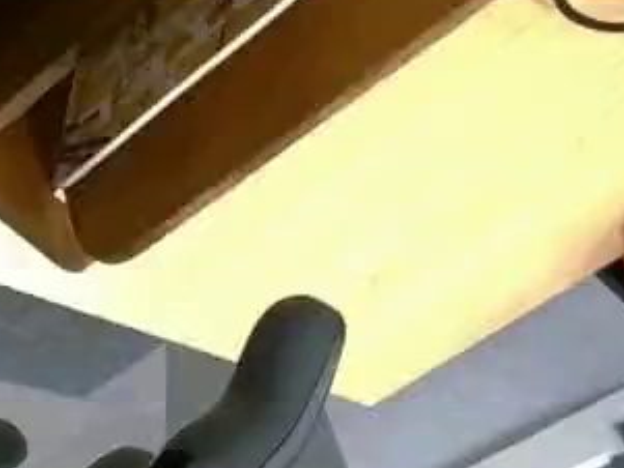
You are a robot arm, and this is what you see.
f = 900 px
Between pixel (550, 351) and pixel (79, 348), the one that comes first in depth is pixel (79, 348).
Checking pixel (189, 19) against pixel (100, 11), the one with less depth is pixel (189, 19).
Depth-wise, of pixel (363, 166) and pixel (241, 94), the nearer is pixel (241, 94).
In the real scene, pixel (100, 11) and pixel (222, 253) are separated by 28.8cm, point to point.
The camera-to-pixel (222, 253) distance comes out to 42.4cm.
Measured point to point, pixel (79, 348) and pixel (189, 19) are 197.0cm apart.
